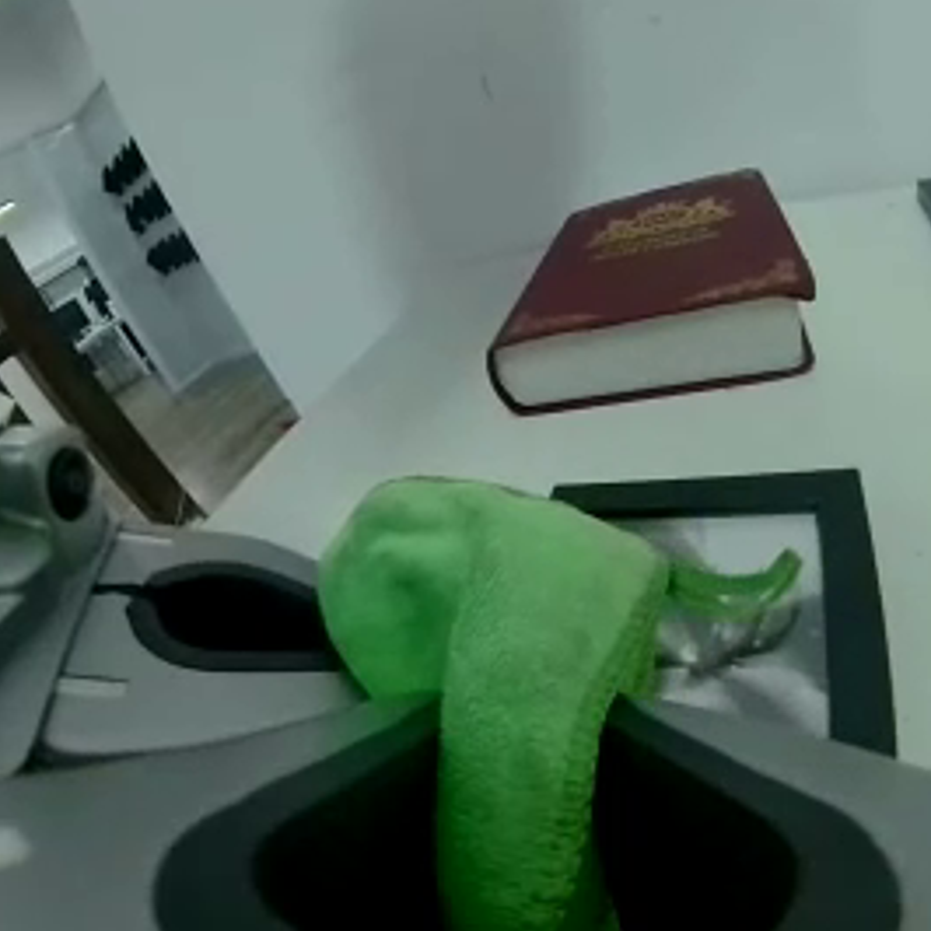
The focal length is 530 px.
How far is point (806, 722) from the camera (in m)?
0.111
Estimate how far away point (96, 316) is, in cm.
392.7
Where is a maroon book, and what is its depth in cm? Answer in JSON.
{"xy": [670, 288], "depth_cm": 24.0}
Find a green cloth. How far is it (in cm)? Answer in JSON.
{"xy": [502, 600], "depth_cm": 10.1}
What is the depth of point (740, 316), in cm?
22.0
